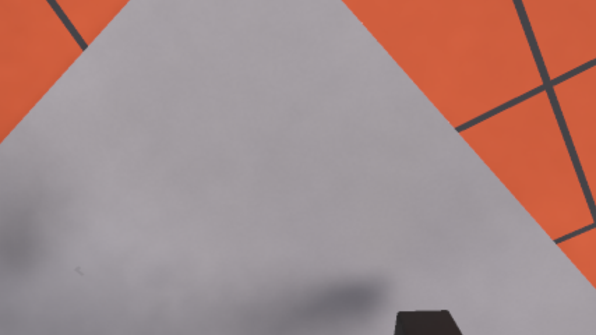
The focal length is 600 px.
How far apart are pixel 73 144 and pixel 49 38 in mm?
19

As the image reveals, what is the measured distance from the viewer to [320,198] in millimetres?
114

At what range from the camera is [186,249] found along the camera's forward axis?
0.117 metres

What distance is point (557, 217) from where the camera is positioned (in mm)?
120

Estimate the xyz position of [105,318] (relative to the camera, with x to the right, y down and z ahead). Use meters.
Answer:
(-0.041, 0.032, 0.123)

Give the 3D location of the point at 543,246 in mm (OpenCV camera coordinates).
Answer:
(48, 16, 123)

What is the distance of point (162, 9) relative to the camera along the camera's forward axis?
0.096 meters

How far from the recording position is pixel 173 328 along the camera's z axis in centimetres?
12.6

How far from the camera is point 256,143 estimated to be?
0.108 m

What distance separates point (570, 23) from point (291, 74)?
4.6 centimetres

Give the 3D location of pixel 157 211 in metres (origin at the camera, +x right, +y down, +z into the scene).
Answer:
(-0.027, 0.008, 0.113)

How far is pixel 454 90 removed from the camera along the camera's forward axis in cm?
10.7

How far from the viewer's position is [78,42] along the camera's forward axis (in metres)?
0.098

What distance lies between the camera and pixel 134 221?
113 mm
